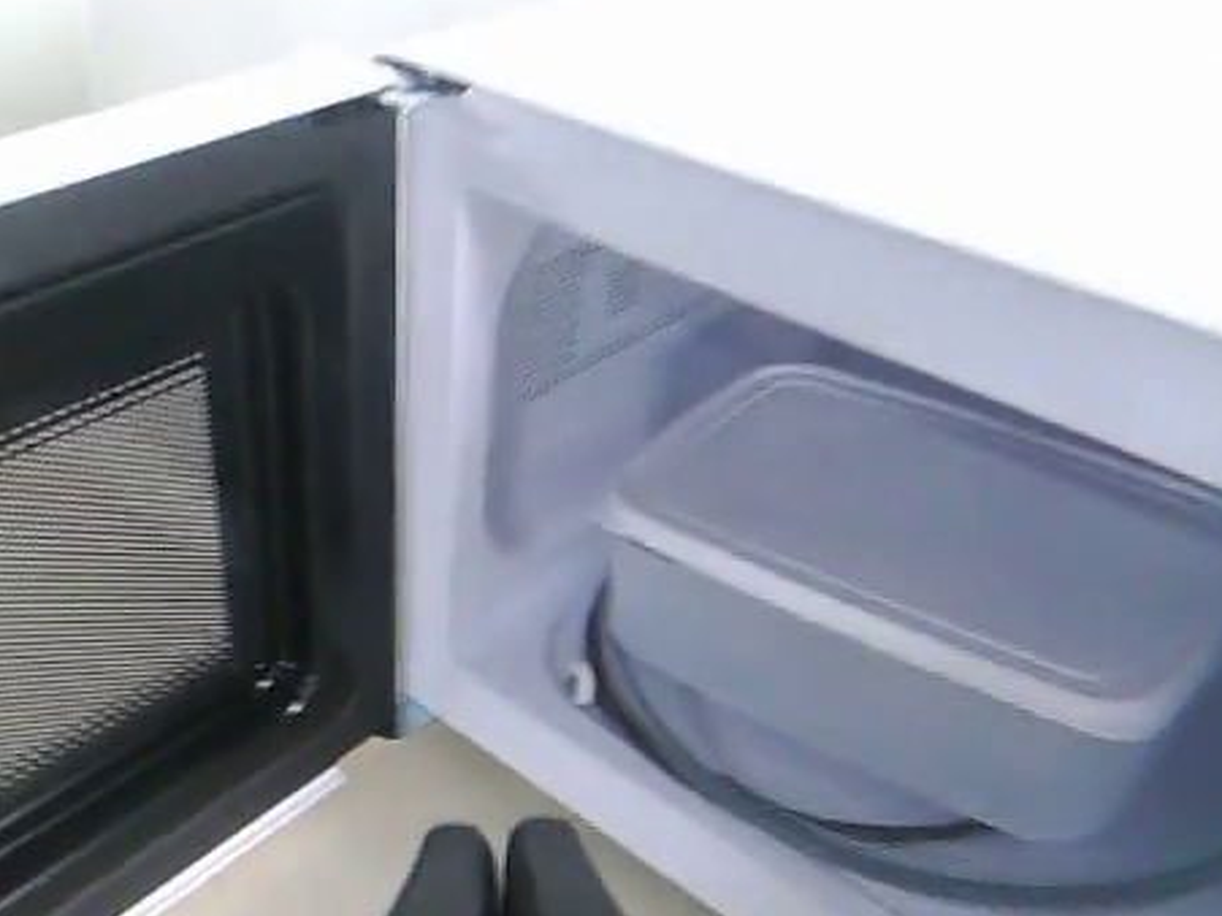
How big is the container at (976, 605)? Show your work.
Real span ≈ 18.5 cm
Edge pixels: (624, 477), (1193, 696)
Span in the image = √((1193 − 624)² + (696 − 477)²) = 610 px
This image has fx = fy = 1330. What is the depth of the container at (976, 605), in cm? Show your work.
Depth = focal length × real span / span in the image = 1330 × 18.5 / 610 = 40.3 cm
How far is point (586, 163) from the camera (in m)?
0.33
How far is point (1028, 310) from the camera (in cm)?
26.7
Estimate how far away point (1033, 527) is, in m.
0.44
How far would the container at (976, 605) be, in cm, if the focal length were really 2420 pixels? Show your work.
Depth = focal length × real span / span in the image = 2420 × 18.5 / 610 = 73.4 cm
